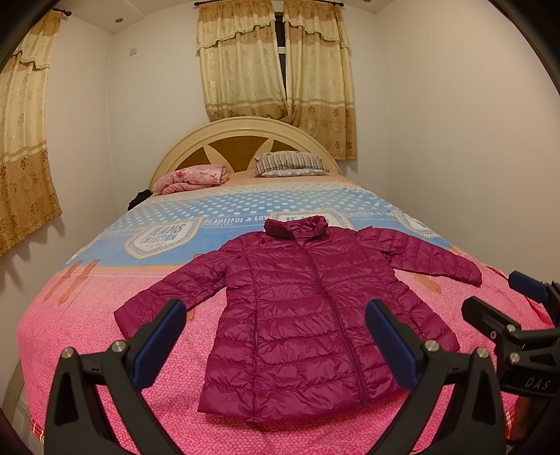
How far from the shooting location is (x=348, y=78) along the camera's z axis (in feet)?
5.24

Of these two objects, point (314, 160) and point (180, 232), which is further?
point (314, 160)

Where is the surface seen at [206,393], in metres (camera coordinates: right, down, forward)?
(-0.095, 0.222, 0.232)

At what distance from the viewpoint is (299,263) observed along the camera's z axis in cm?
53.6

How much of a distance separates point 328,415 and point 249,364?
14.9 cm

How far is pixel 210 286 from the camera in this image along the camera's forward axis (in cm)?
48.5

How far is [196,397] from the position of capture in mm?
248

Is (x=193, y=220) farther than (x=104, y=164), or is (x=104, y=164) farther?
(x=104, y=164)

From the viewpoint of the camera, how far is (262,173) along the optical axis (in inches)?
65.82

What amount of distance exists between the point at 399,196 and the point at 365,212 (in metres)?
1.40

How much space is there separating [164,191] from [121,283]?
110.1cm

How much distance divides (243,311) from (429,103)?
1969mm

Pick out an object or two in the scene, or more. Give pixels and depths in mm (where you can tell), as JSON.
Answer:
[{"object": "bed", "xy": [88, 325]}, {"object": "magenta puffer jacket", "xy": [300, 315], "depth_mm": 376}]

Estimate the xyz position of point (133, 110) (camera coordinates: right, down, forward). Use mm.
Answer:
(-1458, -1322, 1588)

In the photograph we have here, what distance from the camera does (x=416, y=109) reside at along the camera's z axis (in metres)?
1.32

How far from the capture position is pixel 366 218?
2.777 feet

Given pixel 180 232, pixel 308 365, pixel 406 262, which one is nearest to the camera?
pixel 308 365

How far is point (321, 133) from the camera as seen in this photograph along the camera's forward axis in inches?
73.90
